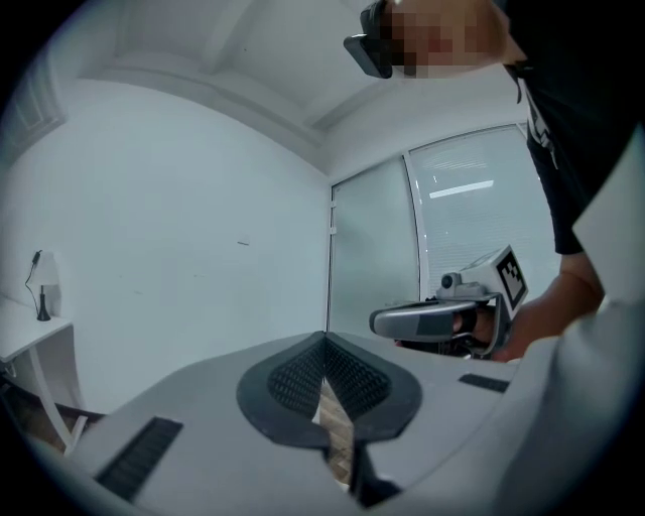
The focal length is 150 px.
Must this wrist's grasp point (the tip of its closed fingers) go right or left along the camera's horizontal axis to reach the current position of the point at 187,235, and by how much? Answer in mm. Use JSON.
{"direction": "left", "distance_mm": 928}

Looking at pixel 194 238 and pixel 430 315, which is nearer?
pixel 430 315

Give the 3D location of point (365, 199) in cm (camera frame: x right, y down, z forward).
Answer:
(45.1, -61.9, 152.5)

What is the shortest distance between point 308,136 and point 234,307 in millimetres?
2458

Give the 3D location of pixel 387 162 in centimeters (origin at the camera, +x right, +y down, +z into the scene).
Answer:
(68.0, -99.6, 138.1)

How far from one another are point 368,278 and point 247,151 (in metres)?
1.645

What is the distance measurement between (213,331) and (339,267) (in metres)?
1.286

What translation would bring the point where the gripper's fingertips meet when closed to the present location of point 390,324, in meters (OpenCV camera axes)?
(0.060, 0.014, 0.029)

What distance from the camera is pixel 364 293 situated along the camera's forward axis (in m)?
1.392

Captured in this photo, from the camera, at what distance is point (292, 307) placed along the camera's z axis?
1.373 m

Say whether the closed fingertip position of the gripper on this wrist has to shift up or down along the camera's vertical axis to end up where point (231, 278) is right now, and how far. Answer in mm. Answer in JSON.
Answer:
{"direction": "down", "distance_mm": 106}

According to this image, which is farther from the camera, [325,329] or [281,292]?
[325,329]

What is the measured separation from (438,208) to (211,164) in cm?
187.1

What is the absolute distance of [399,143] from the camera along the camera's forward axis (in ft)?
4.313

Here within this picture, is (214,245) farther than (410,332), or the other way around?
(214,245)

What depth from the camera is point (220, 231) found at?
997 millimetres

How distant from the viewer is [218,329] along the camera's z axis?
0.908m

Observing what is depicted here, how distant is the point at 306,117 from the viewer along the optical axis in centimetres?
181.8

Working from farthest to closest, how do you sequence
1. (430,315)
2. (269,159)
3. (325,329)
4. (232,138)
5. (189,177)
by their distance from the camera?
(325,329) > (269,159) > (232,138) > (189,177) > (430,315)

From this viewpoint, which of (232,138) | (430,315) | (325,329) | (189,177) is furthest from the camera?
(325,329)

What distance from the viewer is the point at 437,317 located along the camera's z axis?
0.121m

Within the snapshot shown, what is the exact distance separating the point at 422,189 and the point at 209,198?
1.747 metres

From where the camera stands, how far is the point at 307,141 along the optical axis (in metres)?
1.989

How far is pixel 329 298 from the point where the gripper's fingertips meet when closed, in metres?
1.616

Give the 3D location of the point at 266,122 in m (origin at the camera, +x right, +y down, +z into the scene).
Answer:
(-0.718, -1.727, 1.502)

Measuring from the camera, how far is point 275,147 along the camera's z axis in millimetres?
1374

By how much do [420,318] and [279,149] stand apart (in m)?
1.857
